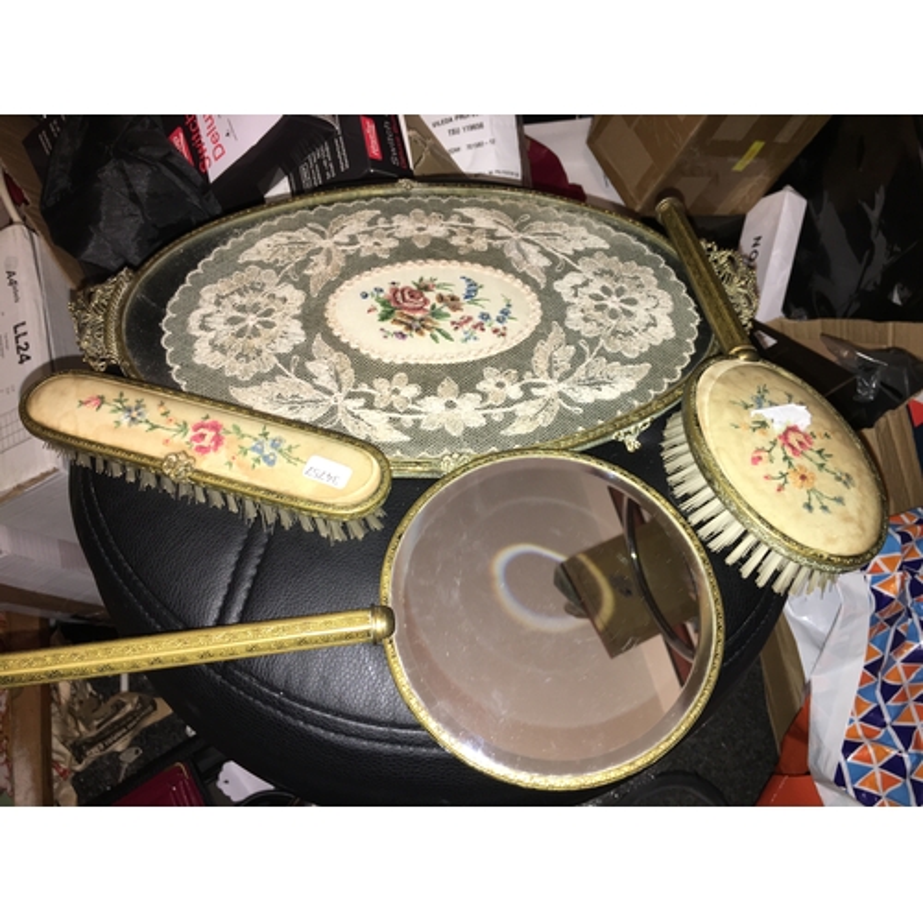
estimated width of the oval hairbrush (mm): 75
estimated width of the mirror glass (mm): 140
max dimension of the oval glass dressing table tray (mm): 295
the mirror glass depth (from camera) (mm): 545
camera-to-oval glass dressing table tray distance (mm): 578
